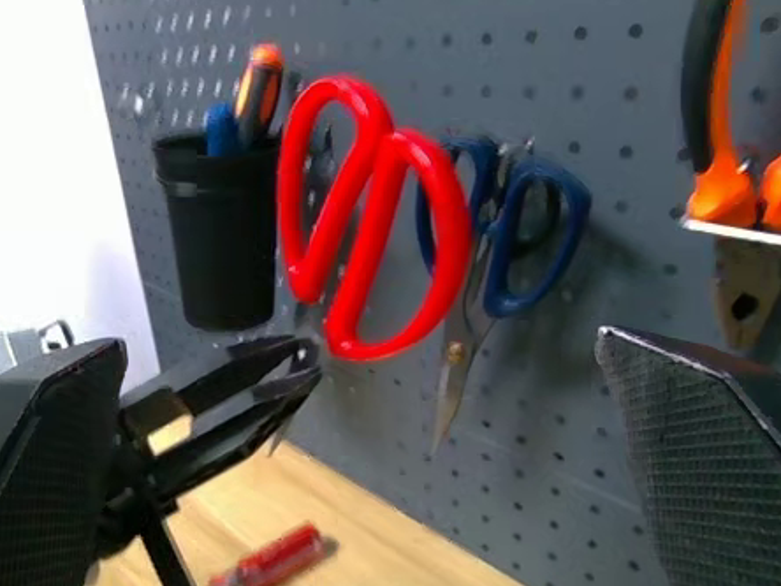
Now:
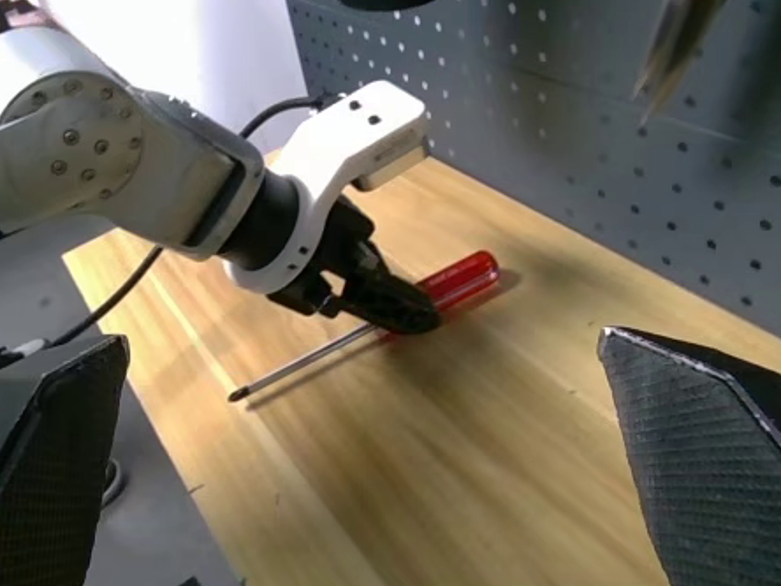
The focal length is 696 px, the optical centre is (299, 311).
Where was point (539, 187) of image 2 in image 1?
[355, 463]
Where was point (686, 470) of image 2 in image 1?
on the gripper
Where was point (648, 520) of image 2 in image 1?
on the gripper
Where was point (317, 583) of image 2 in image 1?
out of view
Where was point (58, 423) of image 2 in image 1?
on the gripper
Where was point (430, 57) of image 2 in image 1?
hidden
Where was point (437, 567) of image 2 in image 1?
out of view
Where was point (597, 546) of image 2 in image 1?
out of view
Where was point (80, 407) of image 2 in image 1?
on the gripper
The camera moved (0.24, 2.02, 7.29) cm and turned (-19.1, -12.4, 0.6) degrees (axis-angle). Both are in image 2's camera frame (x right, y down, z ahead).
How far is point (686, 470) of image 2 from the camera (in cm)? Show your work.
In image 1: it moves with the camera, so can't triangulate
Depth by eye ≈ 8.1 cm
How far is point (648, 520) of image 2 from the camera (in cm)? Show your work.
In image 1: it moves with the camera, so can't triangulate
Depth by eye ≈ 9.2 cm
